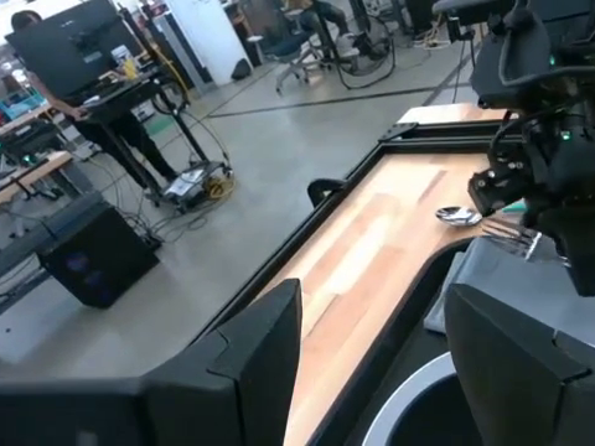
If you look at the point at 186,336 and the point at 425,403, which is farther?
the point at 186,336

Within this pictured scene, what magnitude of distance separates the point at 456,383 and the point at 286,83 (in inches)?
228.94

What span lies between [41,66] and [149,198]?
1606mm

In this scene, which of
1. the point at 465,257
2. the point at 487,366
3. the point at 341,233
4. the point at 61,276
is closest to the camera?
the point at 487,366

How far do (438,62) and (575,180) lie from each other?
4.184m

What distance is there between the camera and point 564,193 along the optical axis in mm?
309

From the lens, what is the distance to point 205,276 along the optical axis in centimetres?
275.8

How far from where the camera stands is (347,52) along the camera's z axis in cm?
484.8

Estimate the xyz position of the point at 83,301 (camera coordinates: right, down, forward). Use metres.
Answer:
(-1.468, 0.545, 2.908)

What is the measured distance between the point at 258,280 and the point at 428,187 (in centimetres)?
30.0

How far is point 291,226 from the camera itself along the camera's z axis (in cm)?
278.2

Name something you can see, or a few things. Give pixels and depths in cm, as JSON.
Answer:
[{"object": "tines", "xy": [506, 229], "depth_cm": 45.4}]

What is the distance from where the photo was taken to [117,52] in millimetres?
2800

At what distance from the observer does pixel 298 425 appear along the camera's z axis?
40.3cm

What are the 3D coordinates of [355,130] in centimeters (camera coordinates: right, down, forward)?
(51.9, -82.3, 355.7)

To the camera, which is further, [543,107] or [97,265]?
[97,265]

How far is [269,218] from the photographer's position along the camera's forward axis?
300.0 cm

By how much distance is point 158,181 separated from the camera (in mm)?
4038
